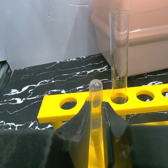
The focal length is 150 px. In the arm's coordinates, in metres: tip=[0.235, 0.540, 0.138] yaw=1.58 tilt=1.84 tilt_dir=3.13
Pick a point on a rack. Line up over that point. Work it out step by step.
Rack: at (160, 101)
Where the gripper would land: (90, 103)
Error right in the picture ≈ 0.078 m
Error up in the picture ≈ 0.020 m
Picture right, in the arm's axes = (cos(yaw), sin(yaw)) = (cos(1.58), sin(1.58)) = (-0.009, 1.000)
Picture up, in the arm's axes = (-sin(yaw), cos(yaw)) = (-1.000, -0.009)
Move = error right * picture right + error up * picture up = 0.078 * (-0.009, 1.000) + 0.020 * (-1.000, -0.009) = (-0.021, 0.078) m
Target = tip + move = (0.235, 0.540) + (-0.021, 0.078) = (0.214, 0.618) m
Distance to move = sqrt((-0.021)^2 + 0.078^2) = 0.081 m
Already lined up (within 0.02 m)? 0.081 >= 0.02, so no
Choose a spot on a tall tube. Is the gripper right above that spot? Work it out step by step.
Tall tube: at (119, 52)
Where the gripper would land: (90, 103)
Error right in the picture ≈ 0.031 m
Error up in the picture ≈ 0.031 m
Picture right, in the arm's axes = (cos(yaw), sin(yaw)) = (cos(1.58), sin(1.58)) = (-0.009, 1.000)
Picture up, in the arm's axes = (-sin(yaw), cos(yaw)) = (-1.000, -0.009)
Move = error right * picture right + error up * picture up = 0.031 * (-0.009, 1.000) + 0.031 * (-1.000, -0.009) = (-0.031, 0.031) m
Target = tip + move = (0.235, 0.540) + (-0.031, 0.031) = (0.204, 0.571) m
Distance to move = sqrt((-0.031)^2 + 0.031^2) = 0.044 m
Lined up (within 0.02 m)? 0.044 >= 0.02, so no
